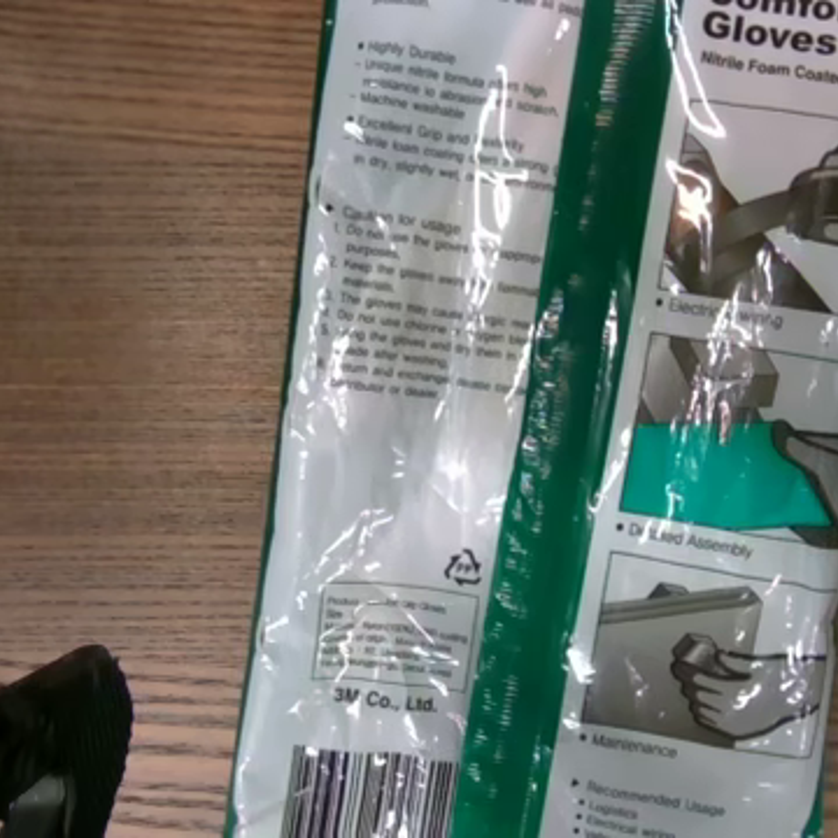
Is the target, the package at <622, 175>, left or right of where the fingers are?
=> I'm going with right.
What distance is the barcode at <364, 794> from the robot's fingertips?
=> About 93 mm.
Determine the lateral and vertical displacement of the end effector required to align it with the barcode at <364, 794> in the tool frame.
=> The sideways and vertical offset from the gripper's axis to the barcode at <364, 794> is 34 mm to the left and 75 mm down.
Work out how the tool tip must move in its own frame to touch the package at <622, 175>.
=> It's 21 mm to the right, 49 mm up and 90 mm forward in the gripper's frame.
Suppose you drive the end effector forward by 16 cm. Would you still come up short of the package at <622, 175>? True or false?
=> false
